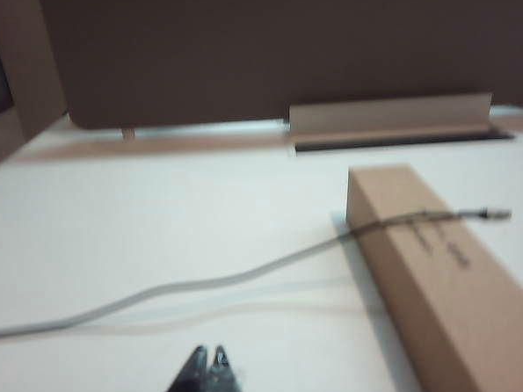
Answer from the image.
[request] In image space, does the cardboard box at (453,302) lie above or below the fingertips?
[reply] above
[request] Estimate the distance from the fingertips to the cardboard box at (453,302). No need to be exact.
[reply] about 21 centimetres
